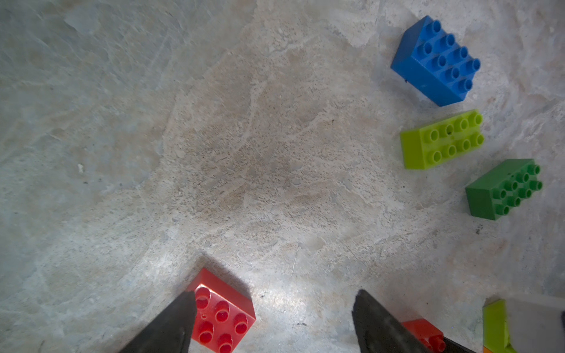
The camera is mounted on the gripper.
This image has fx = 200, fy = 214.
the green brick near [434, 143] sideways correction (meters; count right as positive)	0.13
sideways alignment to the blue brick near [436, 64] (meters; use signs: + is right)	0.12
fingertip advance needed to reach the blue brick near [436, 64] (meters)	0.11
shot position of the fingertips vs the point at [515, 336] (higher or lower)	higher
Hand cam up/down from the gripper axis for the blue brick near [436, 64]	up
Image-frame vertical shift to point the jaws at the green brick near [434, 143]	up
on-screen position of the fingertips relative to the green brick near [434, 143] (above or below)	below
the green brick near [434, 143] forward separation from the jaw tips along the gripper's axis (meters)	0.09
